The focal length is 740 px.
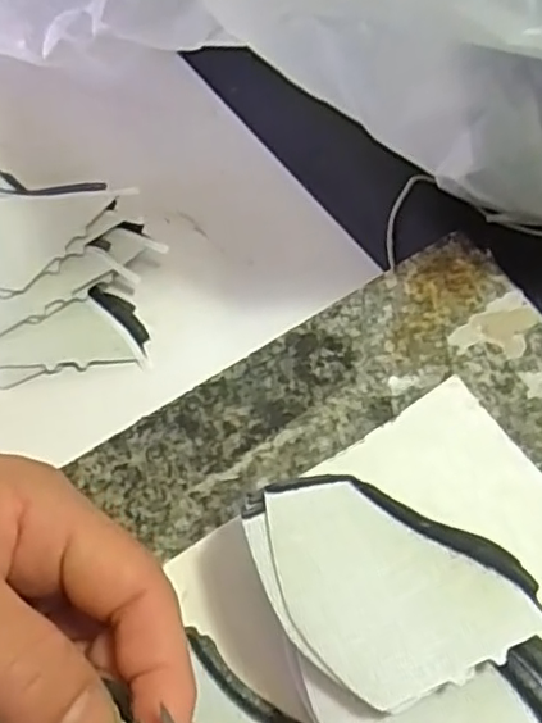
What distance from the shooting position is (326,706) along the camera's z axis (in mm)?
221

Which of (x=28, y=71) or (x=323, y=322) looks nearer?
(x=323, y=322)

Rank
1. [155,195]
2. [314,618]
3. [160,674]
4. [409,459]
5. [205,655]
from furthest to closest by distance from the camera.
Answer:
[155,195]
[409,459]
[205,655]
[314,618]
[160,674]

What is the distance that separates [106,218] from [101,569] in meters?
0.204

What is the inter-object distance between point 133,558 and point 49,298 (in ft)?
0.593

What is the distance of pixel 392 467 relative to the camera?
28.6cm

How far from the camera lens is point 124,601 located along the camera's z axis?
189 mm

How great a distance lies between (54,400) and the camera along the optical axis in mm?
339

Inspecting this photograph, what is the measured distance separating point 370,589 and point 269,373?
0.111 metres

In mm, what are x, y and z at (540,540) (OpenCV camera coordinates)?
(101, 67, 277)

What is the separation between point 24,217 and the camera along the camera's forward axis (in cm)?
35.2

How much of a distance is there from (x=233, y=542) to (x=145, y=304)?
0.426ft

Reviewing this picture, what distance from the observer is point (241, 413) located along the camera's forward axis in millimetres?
299

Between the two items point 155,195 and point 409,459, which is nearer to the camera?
point 409,459

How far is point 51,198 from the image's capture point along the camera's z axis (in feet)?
1.180

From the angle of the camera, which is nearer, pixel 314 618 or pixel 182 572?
pixel 314 618

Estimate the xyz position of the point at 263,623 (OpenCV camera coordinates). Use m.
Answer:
(-0.003, 0.094, 0.266)

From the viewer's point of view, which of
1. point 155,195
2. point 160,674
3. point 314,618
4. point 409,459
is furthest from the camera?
point 155,195

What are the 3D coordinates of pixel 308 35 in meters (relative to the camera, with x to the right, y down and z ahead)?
(0.016, -0.137, 0.317)

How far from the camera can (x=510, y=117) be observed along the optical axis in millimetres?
301

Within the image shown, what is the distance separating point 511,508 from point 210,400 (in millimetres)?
125

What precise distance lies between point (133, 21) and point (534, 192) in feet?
0.674

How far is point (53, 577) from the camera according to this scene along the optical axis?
0.630 feet
